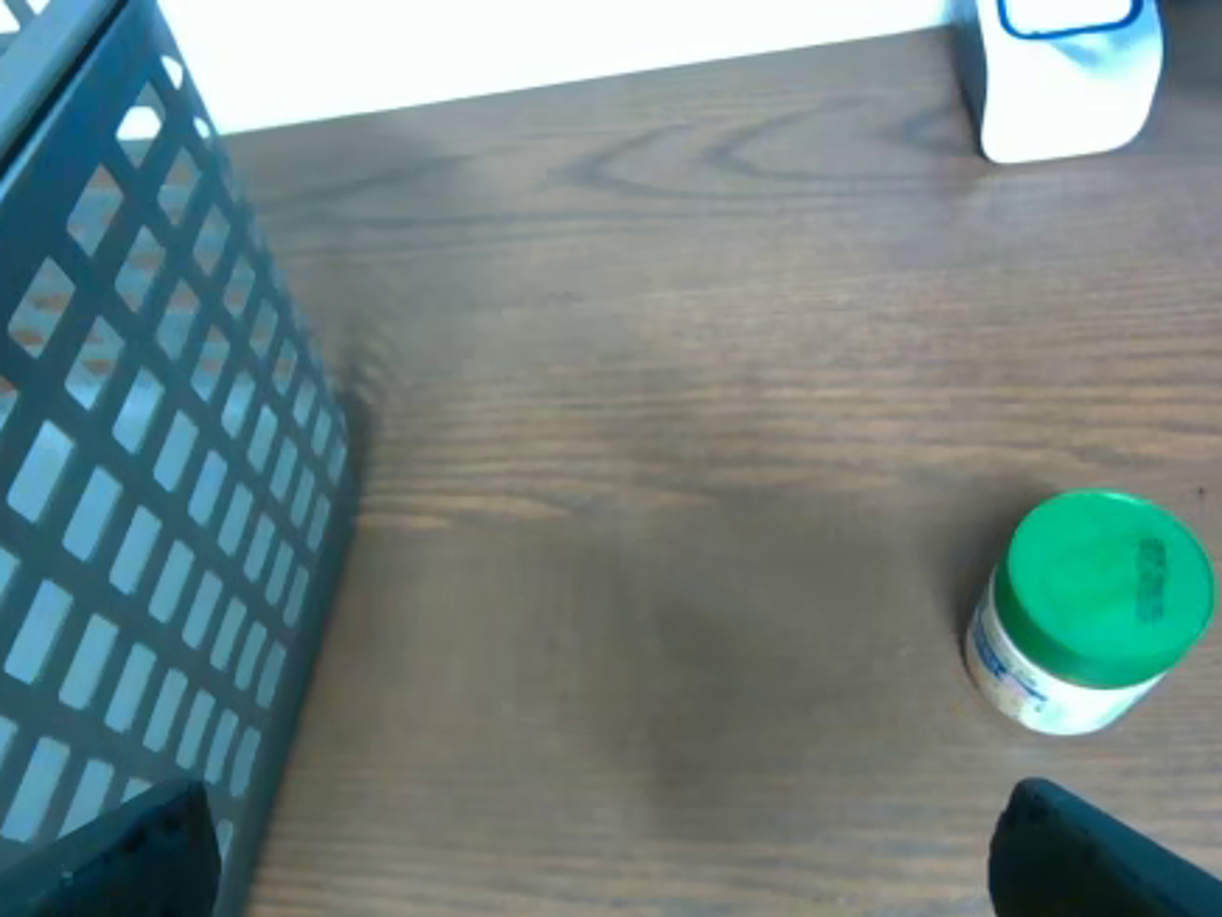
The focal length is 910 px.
The estimated length of the green-lidded jar is 98 mm.
